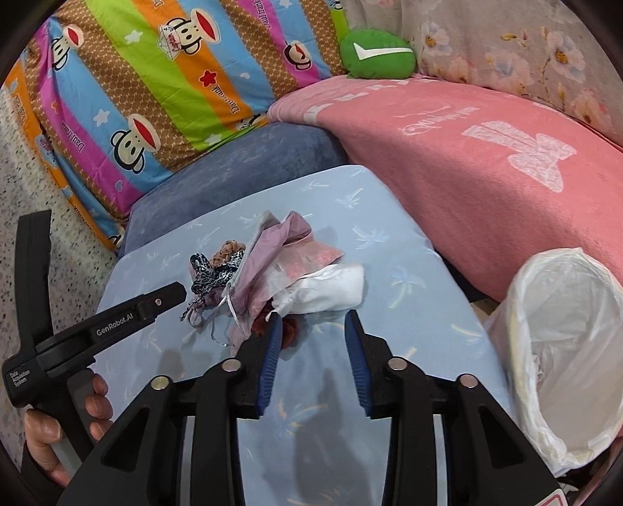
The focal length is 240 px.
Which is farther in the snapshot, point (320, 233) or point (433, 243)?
point (433, 243)

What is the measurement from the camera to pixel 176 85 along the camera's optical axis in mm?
562

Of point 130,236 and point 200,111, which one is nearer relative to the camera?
point 130,236

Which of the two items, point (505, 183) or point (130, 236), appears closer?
point (505, 183)

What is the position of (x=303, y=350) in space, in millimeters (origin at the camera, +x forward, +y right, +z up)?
(220, -9, -85)

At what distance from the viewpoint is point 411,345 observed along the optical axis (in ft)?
0.635

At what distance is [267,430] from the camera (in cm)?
17.4

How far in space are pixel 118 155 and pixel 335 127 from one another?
0.750 meters

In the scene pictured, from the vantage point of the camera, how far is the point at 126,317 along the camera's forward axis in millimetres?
108

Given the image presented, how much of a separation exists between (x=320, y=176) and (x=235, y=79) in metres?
0.653

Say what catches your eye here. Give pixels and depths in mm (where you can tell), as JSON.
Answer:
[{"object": "white-lined bin", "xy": [564, 350]}, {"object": "white drawstring bag", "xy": [331, 288], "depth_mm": 216}]

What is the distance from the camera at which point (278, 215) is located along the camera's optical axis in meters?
0.376

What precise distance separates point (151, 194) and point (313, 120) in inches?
24.79

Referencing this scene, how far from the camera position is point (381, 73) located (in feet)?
2.599

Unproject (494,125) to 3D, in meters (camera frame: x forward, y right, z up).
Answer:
(0.337, 0.381, 0.287)

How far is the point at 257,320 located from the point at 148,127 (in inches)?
33.60

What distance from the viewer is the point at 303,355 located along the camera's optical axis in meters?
0.216

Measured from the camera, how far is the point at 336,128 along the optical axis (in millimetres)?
566
